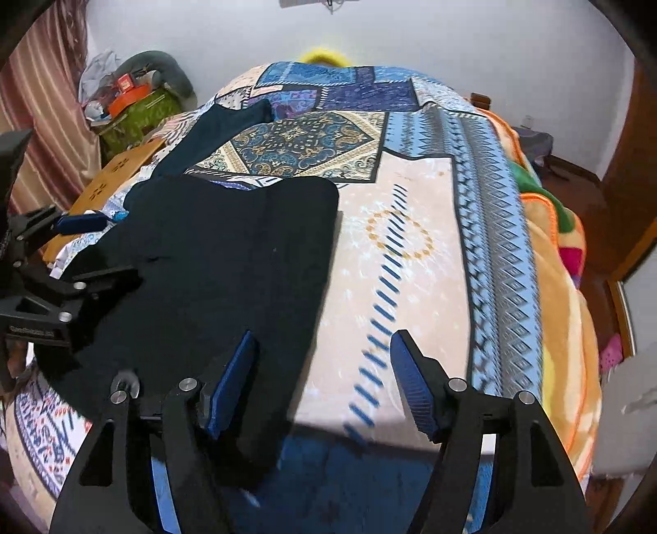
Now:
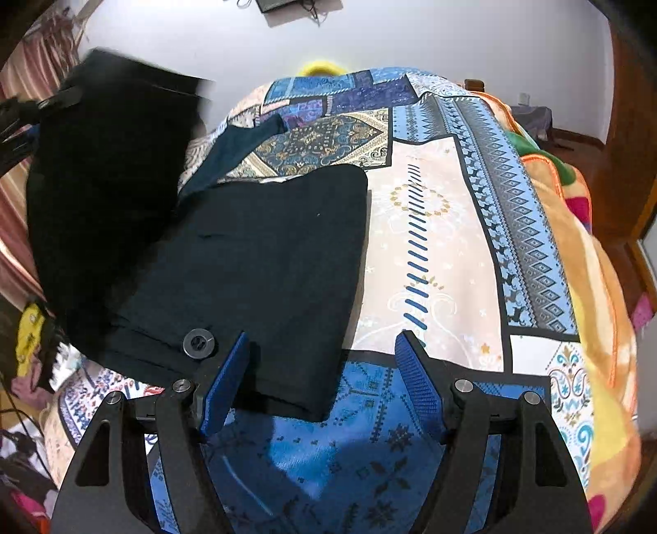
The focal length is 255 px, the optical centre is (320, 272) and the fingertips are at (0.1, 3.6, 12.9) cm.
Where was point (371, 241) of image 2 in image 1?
[334, 284]
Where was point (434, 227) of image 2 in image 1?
[410, 275]
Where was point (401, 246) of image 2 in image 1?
[367, 297]
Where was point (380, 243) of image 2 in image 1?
[343, 289]
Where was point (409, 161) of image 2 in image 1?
[397, 179]
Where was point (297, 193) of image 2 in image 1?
[259, 205]
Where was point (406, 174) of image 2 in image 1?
[390, 197]
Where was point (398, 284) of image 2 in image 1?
[356, 348]
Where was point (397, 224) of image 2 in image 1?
[368, 266]
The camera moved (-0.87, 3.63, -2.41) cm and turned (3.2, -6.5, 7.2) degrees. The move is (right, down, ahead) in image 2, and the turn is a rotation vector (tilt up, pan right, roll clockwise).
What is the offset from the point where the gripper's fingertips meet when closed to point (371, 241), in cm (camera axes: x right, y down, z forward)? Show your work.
Match in image 1: (334, 284)
Lens distortion: small
Without the rotation = (334, 284) rotated by (-3.2, 6.5, -7.2) degrees = (366, 295)
Parallax in y = 295 - 241 = 54 px
Pixels from centre = 295 - 272 = 23 px
Depth = (focal length × move down - pixels from centre × move ahead) / parallax = (255 × 3.63 - 23 × (-2.41)) / 54 = (925.65 - (-55.43)) / 54 = 981.08 / 54 = 18.2 cm
Right of the camera = (x - centre x) × depth / focal length = (371 - 320) × 18.2 / 255 = 3.6 cm
Down from the camera = (y - centre y) × depth / focal length = (241 - 272) × 18.2 / 255 = -2.2 cm
Offset = (right, down, depth) - fingertips = (3.6, -2.2, 18.2) - (0.1, 3.6, 12.9) = (3.5, -5.8, 5.3) cm
Between the fingers? no
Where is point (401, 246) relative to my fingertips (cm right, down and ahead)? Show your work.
Match in image 1: (367, 297)
Lens distortion: small
Without the rotation = (367, 297) rotated by (-3.2, 6.5, -7.2) degrees = (402, 304)
Parallax in y = 304 - 246 = 58 px
Pixels from centre = 304 - 272 = 32 px
Depth = (focal length × move down - pixels from centre × move ahead) / parallax = (255 × 3.63 - 32 × (-2.41)) / 58 = (925.65 - (-77.12)) / 58 = 1002.77 / 58 = 17.3 cm
Right of the camera ≈ 5.7 cm
Down from the camera ≈ -1.8 cm
Offset = (right, down, depth) - fingertips = (5.7, -1.8, 17.3) - (0.1, 3.6, 12.9) = (5.6, -5.4, 4.4) cm
Between the fingers? no
